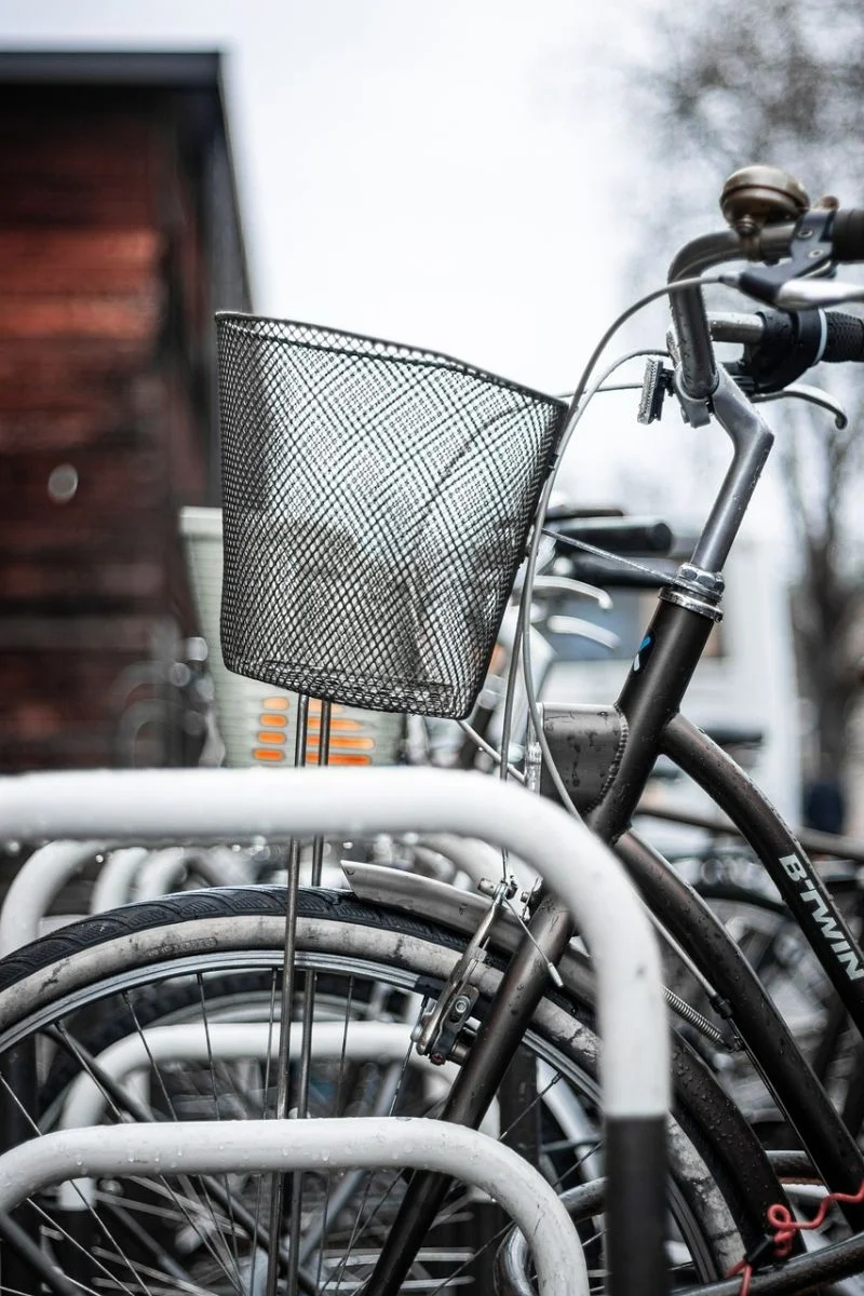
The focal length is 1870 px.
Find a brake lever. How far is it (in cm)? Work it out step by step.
Pixel: (809, 397)
Endpoints: (754, 393), (848, 415)
Span in pixels = sqrt((848 - 754)^2 + (415 - 393)^2) = 97 px
Physical span: about 6.9 cm
Distance from the camera = focal length * physical span / span in pixels = 1870 * 6.9 / 97 = 133.0 cm
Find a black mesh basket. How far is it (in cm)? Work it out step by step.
Pixel: (372, 512)
Endpoints: (345, 333), (400, 711)
Span in pixels = sqrt((400 - 345)^2 + (711 - 333)^2) = 382 px
Physical span: about 22.5 cm
Distance from the camera = focal length * physical span / span in pixels = 1870 * 22.5 / 382 = 110.1 cm
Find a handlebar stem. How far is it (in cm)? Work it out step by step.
Pixel: (738, 472)
Endpoints: (716, 570), (740, 389)
Span in pixels = sqrt((740 - 716)^2 + (570 - 389)^2) = 183 px
Physical span: about 11.9 cm
Distance from the camera = focal length * physical span / span in pixels = 1870 * 11.9 / 183 = 121.6 cm
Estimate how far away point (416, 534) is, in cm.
109.9
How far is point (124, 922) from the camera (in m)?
1.169
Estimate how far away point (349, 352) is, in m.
1.075
